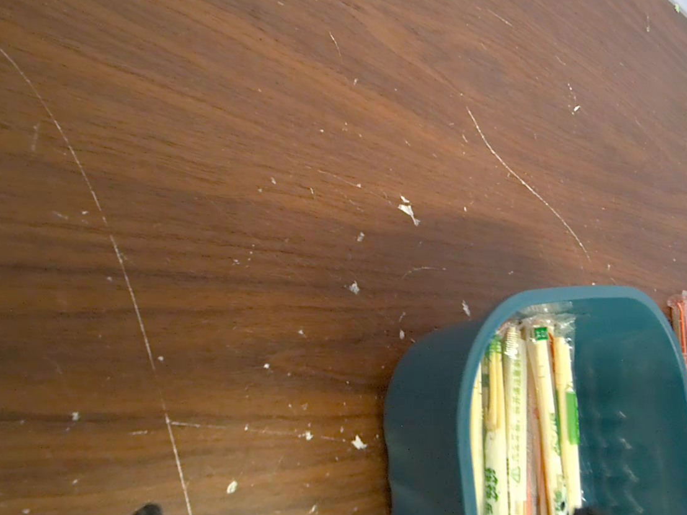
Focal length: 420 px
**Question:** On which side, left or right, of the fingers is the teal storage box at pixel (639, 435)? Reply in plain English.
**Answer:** Going by the photo, right.

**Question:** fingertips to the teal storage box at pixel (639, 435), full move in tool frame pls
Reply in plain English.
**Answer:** It's 15.5 cm right, 9.5 cm down and 11.0 cm forward in the gripper's frame.

